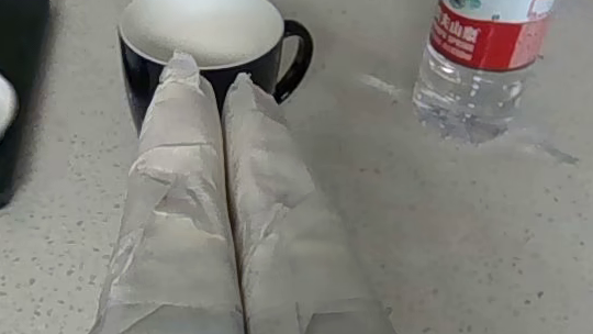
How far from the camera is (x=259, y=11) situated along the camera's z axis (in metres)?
0.41

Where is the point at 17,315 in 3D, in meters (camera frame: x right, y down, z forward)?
(-0.140, 0.076, 0.344)

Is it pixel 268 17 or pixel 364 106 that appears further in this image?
pixel 364 106

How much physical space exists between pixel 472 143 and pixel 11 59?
0.32m

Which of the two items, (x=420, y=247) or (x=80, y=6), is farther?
(x=80, y=6)

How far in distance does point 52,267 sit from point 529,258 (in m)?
0.26

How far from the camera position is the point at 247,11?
0.41 meters

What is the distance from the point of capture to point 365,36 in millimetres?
547

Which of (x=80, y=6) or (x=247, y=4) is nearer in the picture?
(x=247, y=4)

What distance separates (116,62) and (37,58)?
0.189ft

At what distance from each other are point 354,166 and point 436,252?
0.07 metres

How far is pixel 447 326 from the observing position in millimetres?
376

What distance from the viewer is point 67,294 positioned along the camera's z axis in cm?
35.6

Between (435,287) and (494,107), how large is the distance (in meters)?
0.12

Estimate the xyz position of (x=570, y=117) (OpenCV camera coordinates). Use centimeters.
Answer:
(17.3, -3.3, 50.4)

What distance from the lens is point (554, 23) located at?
0.58 meters

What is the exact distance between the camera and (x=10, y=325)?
0.34m

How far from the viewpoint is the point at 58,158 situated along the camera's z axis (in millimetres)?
422

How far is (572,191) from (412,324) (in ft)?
0.48

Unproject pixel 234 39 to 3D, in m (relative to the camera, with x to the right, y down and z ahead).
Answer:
(-0.036, -0.074, 0.414)

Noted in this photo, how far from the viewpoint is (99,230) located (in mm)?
386
